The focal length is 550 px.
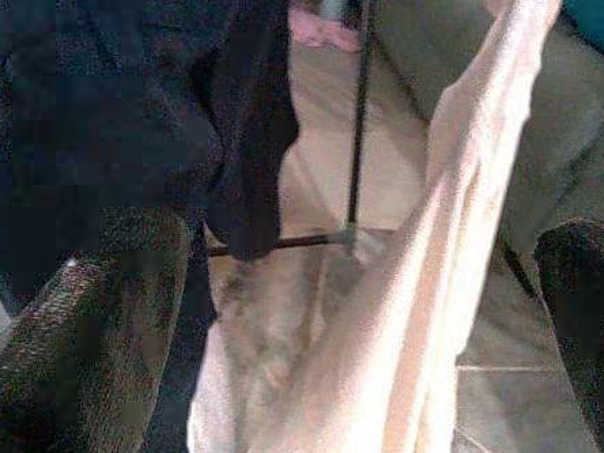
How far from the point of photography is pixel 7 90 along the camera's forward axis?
0.627 ft

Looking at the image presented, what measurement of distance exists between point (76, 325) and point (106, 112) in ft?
0.508

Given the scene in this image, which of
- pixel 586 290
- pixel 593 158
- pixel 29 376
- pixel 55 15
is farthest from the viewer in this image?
pixel 593 158

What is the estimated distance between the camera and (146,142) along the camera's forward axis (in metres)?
0.210

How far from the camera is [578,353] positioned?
8.7cm

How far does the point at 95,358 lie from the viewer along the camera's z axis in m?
0.064

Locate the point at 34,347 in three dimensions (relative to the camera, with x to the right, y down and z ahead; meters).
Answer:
(-0.029, 0.013, 0.061)

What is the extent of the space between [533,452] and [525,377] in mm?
123

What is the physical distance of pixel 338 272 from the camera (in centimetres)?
99.9

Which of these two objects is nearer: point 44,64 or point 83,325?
point 83,325

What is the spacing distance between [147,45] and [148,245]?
5.68 inches

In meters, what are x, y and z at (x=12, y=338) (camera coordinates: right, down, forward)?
(-0.032, 0.012, 0.063)

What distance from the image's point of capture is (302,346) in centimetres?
89.9

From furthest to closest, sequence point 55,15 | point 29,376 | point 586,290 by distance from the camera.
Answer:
1. point 55,15
2. point 586,290
3. point 29,376

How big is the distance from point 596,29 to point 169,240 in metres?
0.958

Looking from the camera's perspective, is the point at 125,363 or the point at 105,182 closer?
the point at 125,363

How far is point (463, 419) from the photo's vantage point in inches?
33.80

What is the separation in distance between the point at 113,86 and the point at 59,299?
0.503 feet

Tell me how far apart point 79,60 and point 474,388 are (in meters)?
0.847

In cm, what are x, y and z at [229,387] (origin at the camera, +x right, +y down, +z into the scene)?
(-11.1, 24.4, 84.9)

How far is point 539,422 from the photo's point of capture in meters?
0.871

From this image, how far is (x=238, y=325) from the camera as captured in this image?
0.914 metres

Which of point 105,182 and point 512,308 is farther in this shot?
point 512,308
